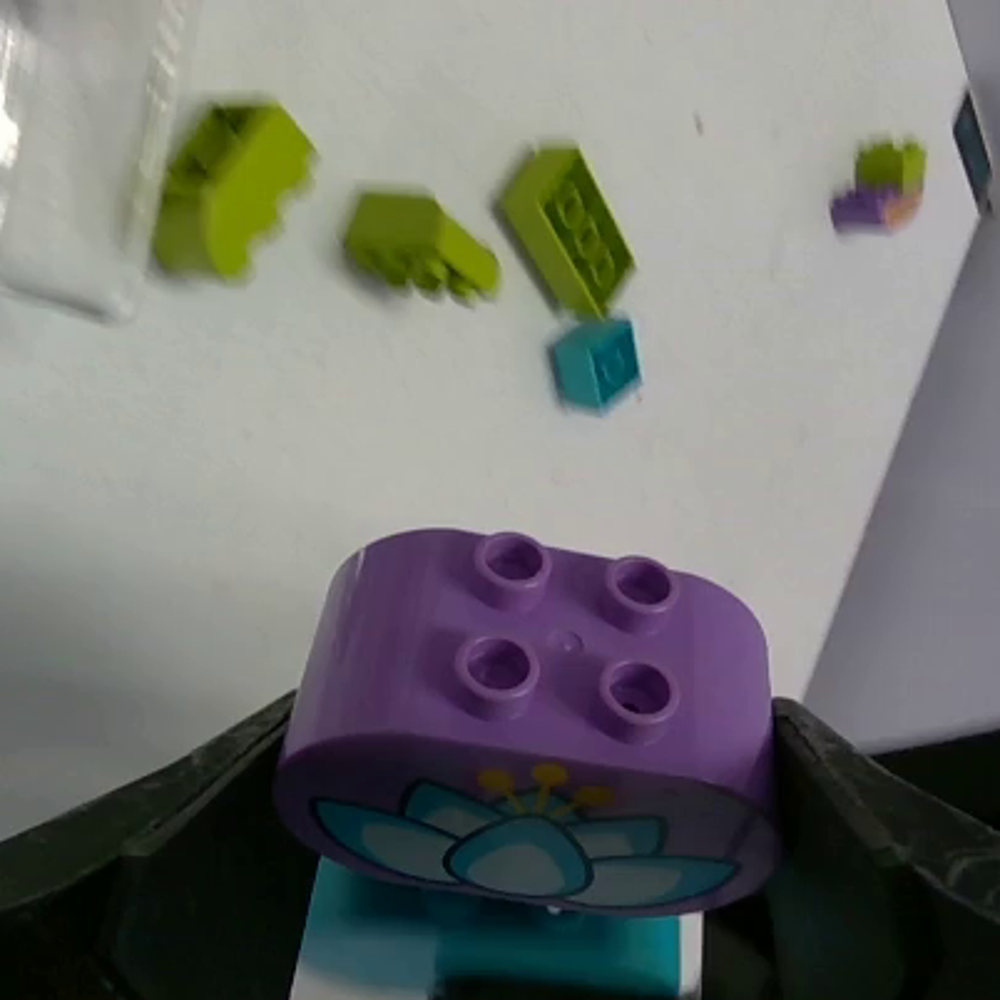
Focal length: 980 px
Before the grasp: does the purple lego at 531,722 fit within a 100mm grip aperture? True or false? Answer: true
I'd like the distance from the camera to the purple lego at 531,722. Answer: The purple lego at 531,722 sits about 0.107m away.
